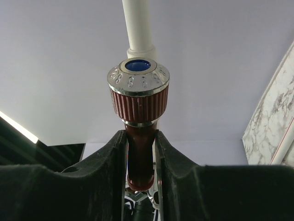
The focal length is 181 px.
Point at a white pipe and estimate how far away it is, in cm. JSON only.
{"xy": [138, 25], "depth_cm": 18.0}
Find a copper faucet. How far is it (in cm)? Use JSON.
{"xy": [138, 98], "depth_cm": 10.2}
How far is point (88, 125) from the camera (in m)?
0.967
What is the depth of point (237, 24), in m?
0.501
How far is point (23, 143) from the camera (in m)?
1.915
